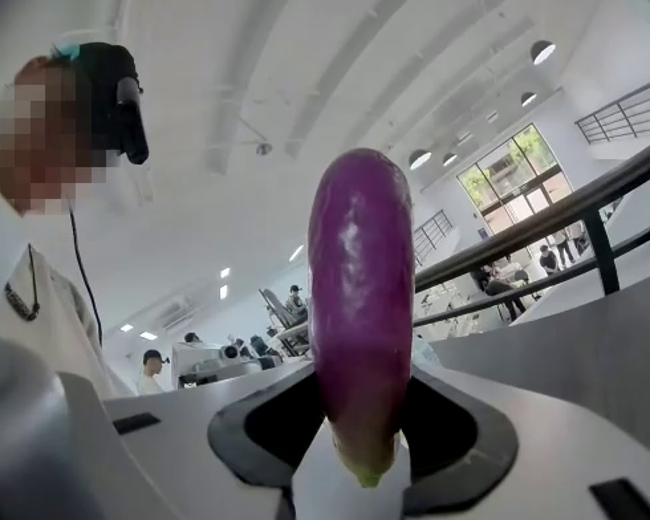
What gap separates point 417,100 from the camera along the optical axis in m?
3.315

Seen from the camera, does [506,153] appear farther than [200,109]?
Yes

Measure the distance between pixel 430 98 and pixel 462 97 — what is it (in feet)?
3.388

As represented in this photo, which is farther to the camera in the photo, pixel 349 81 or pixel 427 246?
pixel 427 246

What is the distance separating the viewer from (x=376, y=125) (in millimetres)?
3698

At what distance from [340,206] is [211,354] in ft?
0.890

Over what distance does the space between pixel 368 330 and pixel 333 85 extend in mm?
3612

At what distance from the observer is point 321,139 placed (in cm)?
348.8

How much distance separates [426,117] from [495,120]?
6.890 feet

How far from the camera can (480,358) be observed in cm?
45.1

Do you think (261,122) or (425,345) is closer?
(425,345)

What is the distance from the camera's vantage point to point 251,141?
262.4 centimetres

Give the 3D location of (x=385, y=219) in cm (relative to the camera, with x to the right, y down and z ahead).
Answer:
(2.1, -1.4, 6.7)

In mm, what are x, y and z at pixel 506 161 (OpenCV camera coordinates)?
(5230, -3081, 4167)

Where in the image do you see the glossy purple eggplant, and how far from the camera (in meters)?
(364,291), 0.066 meters

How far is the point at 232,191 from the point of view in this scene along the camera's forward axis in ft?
11.092

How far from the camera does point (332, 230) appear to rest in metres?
0.072

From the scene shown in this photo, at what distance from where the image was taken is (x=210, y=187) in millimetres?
3012
